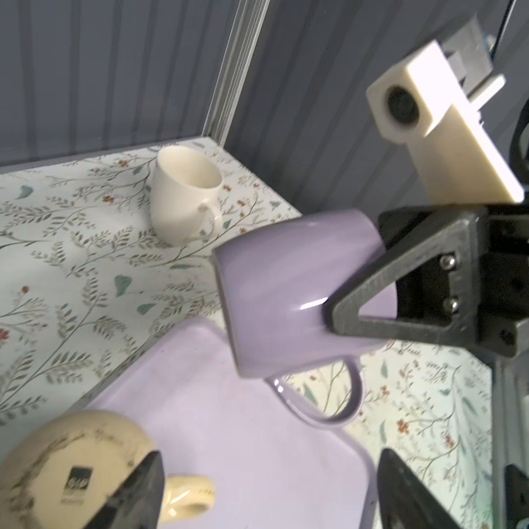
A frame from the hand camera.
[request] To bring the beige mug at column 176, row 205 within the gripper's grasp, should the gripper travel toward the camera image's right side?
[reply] No
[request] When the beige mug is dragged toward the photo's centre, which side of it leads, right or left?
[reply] Right
